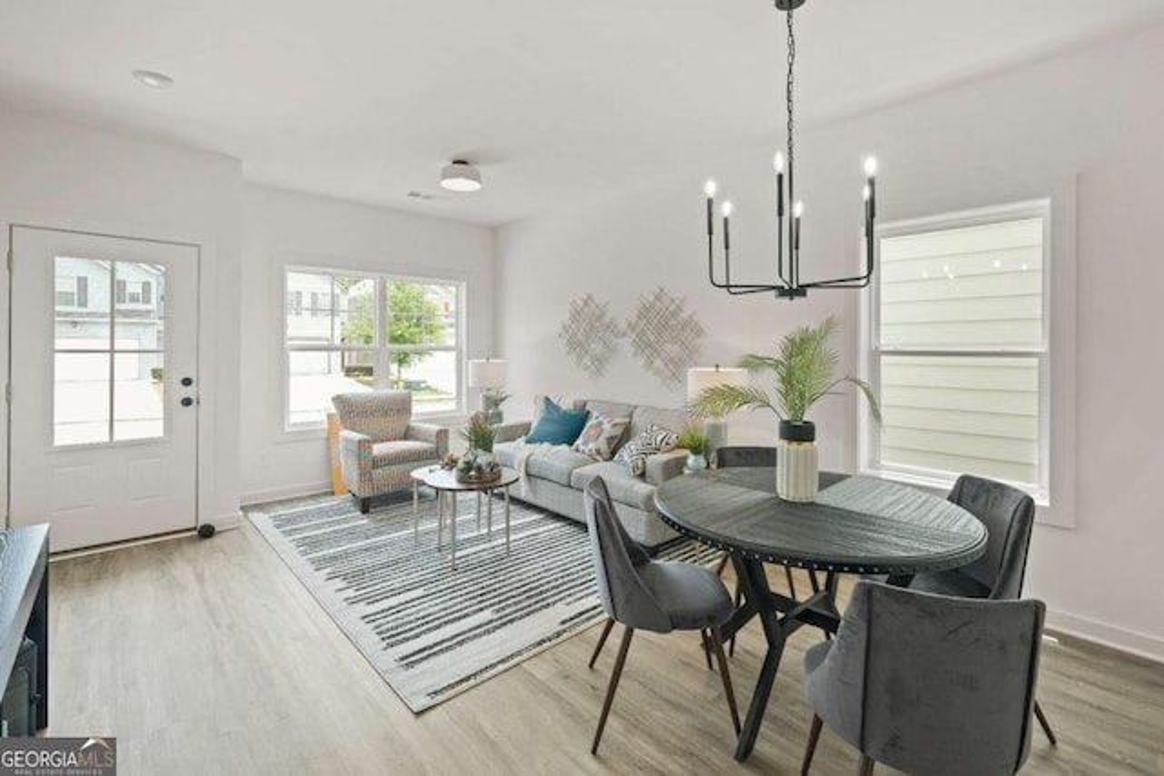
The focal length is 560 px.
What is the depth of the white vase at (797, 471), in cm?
206.1
